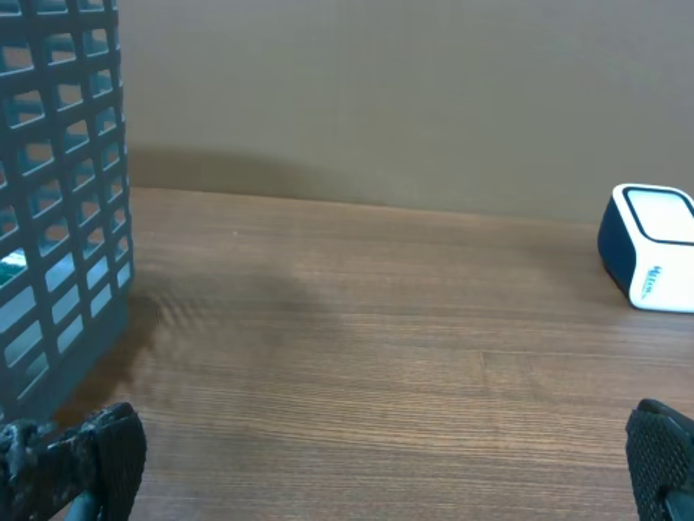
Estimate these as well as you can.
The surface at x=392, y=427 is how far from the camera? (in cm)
30.6 cm
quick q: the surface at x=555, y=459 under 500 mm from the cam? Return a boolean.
true
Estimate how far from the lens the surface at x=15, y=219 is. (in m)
0.229 m
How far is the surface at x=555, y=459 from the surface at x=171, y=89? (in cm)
56.0 cm
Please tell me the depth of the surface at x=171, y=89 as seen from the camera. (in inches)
22.8 in
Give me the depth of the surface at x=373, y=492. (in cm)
26.6 cm
